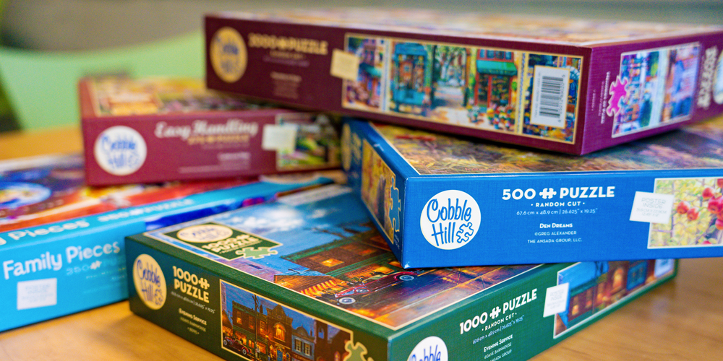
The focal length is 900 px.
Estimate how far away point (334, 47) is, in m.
0.653
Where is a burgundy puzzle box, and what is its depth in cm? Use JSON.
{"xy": [194, 133], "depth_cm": 66.8}
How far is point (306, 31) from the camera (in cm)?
66.8
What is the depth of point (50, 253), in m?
0.542
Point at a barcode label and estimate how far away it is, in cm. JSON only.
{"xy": [549, 96], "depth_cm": 55.2}
